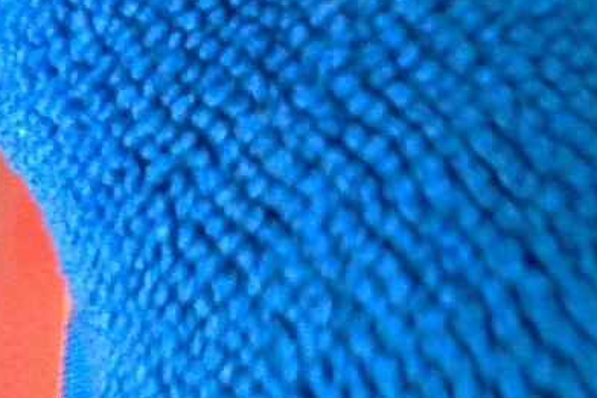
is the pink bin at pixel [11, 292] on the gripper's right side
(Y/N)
N
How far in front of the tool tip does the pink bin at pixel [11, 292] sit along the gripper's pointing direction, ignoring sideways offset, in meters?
0.089 m
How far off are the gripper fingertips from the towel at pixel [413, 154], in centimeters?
4.4 cm
